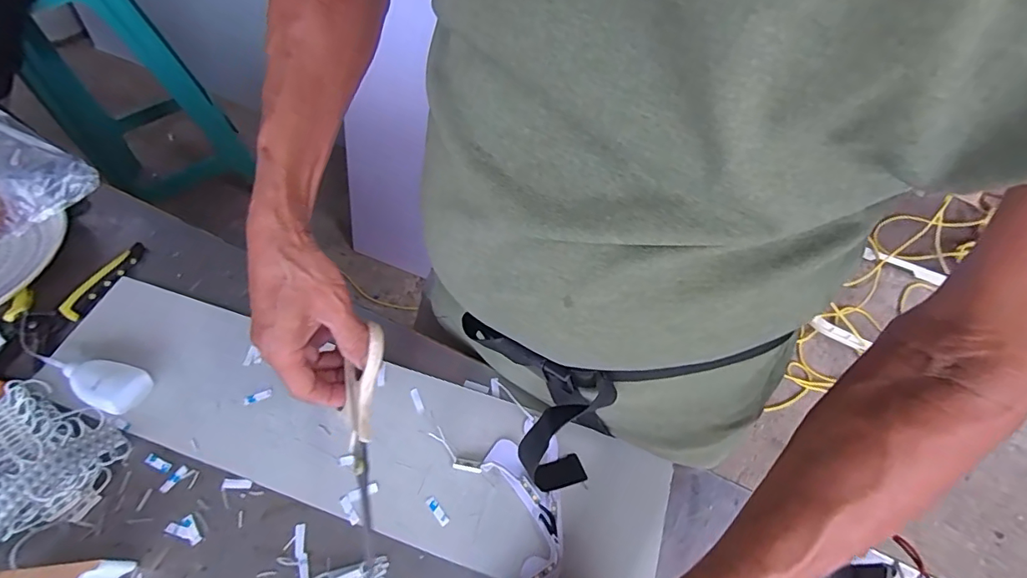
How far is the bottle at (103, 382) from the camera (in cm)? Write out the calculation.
Opposite edges: (37, 357), (153, 386)
Actual span ≈ 11.4 cm
Span in the image = √((153 - 37)² + (386 - 357)²) = 120 px
Focal length ≈ 490 px
Depth = focal length · actual span / span in the image = 490 · 11.4 / 120 = 46.5 cm
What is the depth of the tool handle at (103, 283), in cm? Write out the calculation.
Opposite edges: (139, 242), (64, 318)
Actual span ≈ 11.7 cm
Span in the image = √((139 - 64)² + (318 - 242)²) = 107 px
Depth = focal length · actual span / span in the image = 490 · 11.7 / 107 = 53.6 cm
